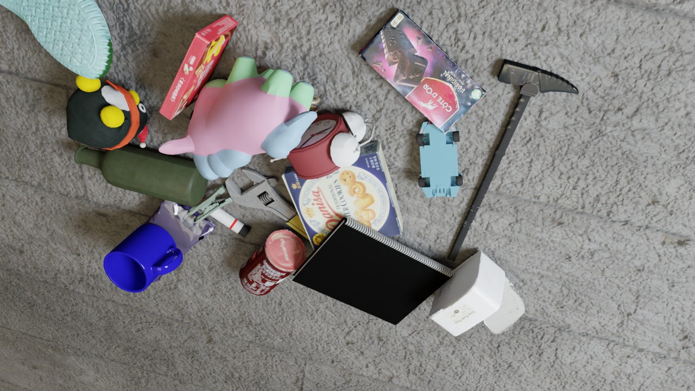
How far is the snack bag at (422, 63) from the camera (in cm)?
62.4
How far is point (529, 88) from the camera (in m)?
0.69
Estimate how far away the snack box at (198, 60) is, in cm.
65.5
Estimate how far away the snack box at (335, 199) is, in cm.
73.9
